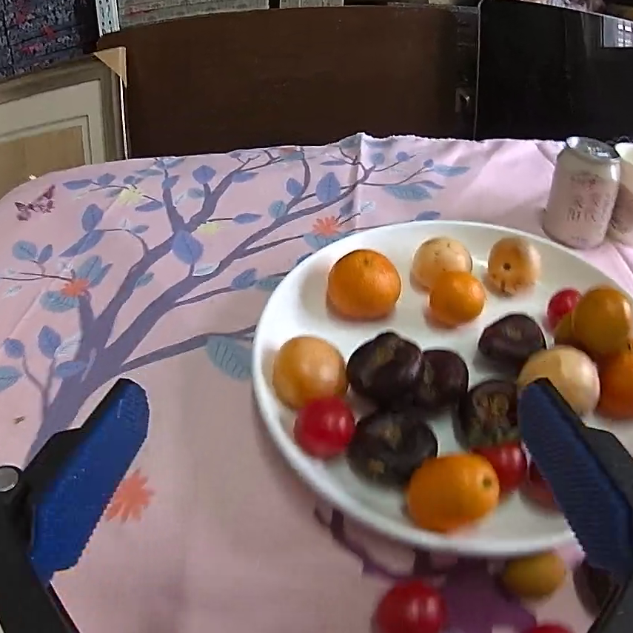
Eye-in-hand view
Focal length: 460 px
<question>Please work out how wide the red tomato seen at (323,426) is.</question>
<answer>About 3 cm.</answer>
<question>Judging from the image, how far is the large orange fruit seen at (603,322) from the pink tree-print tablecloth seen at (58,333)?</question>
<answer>About 36 cm.</answer>
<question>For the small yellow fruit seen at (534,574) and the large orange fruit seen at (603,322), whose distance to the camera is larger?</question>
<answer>The large orange fruit.</answer>
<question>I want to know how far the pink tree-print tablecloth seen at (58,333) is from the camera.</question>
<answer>About 30 cm.</answer>
